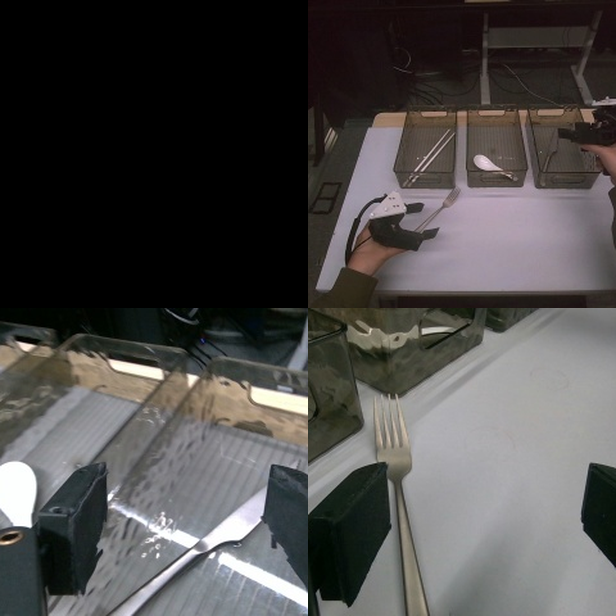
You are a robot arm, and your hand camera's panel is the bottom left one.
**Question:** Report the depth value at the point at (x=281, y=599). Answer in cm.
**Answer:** Roughly 19.3 cm

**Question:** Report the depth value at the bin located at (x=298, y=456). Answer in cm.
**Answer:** Roughly 26.5 cm

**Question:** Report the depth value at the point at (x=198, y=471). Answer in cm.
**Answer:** Roughly 27.4 cm

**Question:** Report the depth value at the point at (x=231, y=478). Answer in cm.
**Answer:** Roughly 26.3 cm

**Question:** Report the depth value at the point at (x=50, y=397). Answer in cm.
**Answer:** Roughly 34.6 cm

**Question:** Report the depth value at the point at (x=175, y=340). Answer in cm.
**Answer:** Roughly 146.0 cm

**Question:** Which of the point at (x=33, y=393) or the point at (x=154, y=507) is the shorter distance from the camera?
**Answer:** The point at (x=154, y=507)

